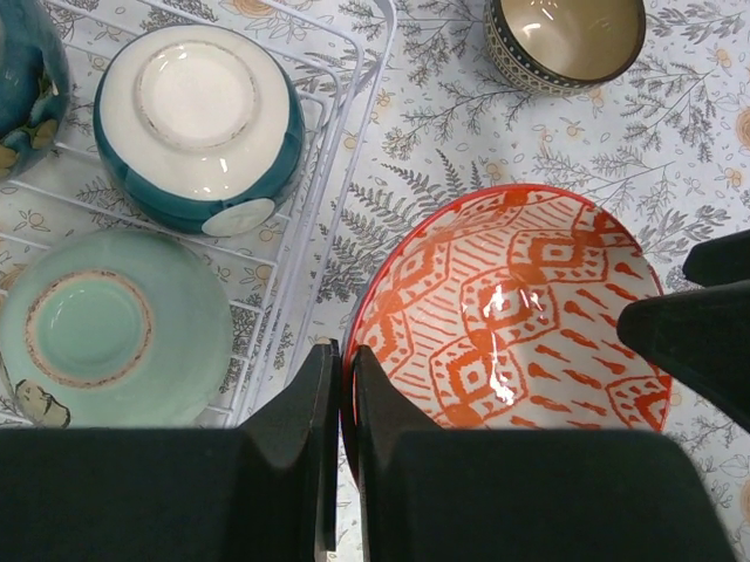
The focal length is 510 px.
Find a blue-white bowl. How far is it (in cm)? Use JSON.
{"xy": [199, 122], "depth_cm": 23.9}
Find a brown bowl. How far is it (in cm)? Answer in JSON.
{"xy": [566, 43], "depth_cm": 38.4}
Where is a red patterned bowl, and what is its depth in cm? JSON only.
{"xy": [506, 283], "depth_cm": 18.6}
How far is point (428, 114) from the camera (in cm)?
36.5
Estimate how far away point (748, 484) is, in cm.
37.6
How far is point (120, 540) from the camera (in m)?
0.030
